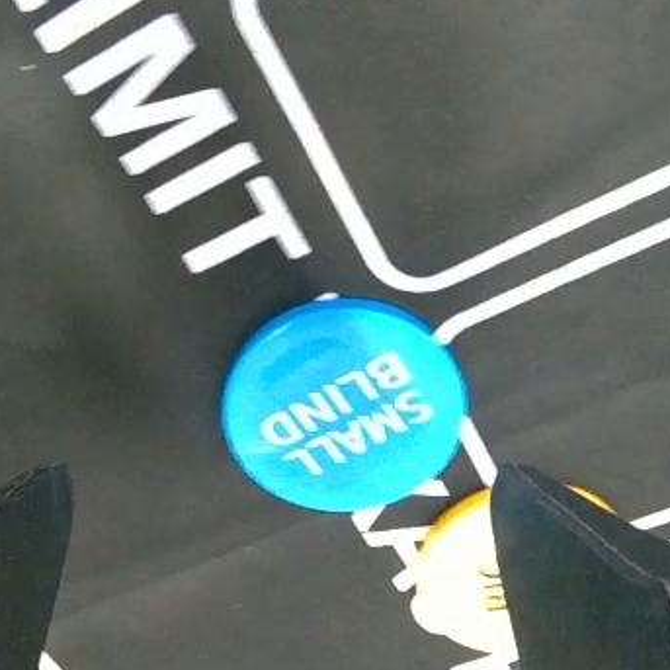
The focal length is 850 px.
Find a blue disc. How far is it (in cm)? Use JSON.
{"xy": [342, 405], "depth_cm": 17.5}
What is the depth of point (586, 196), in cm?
15.7
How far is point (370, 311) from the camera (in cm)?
16.6
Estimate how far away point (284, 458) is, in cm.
18.1
